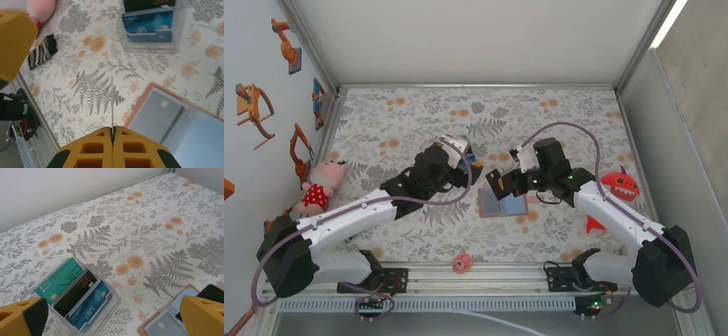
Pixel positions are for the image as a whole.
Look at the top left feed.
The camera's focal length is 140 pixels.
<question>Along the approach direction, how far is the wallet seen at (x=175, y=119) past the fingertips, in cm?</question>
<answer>9.0 centimetres.</answer>
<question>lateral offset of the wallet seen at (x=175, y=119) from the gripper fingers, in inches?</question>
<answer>Right by 3.6 inches.</answer>
